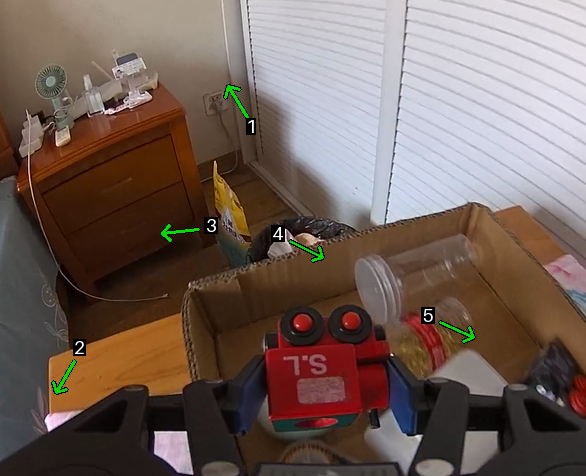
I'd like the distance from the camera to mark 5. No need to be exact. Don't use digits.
two hundred fifty-four millimetres

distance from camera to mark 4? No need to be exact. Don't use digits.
two hundred sixty-six millimetres

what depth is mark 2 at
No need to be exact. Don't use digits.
two hundred sixty-one millimetres

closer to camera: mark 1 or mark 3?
mark 3

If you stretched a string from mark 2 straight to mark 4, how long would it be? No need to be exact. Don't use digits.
two hundred seventy millimetres

